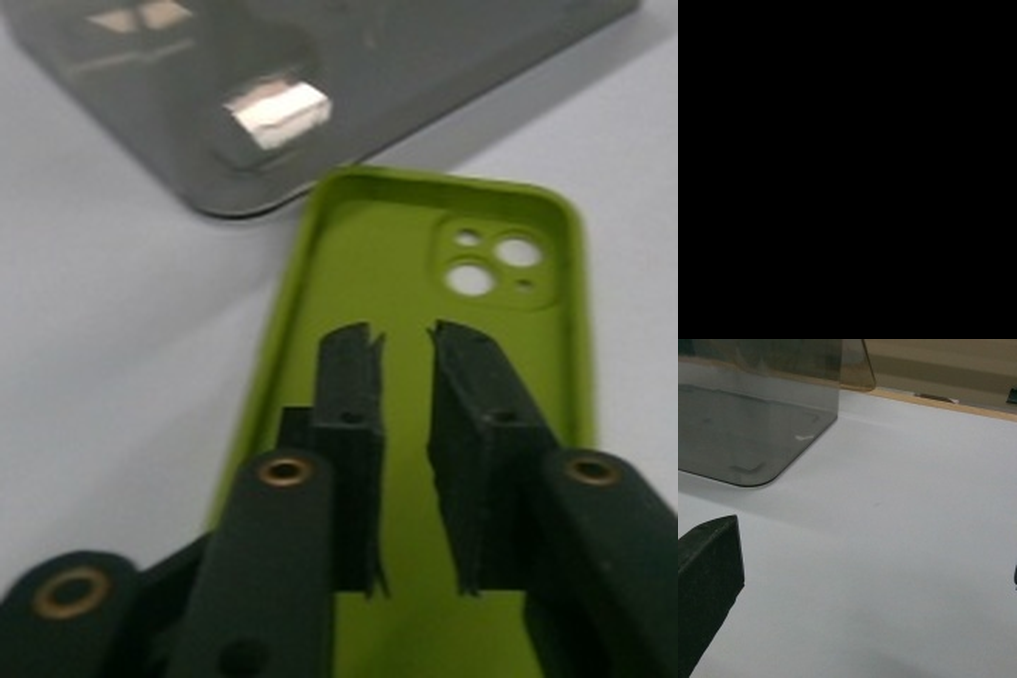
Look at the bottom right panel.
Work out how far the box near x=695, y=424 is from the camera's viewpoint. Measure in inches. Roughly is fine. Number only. 8
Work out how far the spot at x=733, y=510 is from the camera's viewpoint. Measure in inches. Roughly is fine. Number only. 8
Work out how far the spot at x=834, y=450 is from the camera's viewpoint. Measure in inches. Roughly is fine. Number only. 11
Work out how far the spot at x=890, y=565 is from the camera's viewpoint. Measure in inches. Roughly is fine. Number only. 7
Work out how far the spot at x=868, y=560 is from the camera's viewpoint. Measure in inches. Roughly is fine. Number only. 7
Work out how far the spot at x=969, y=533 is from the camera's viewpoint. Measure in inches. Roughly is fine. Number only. 8
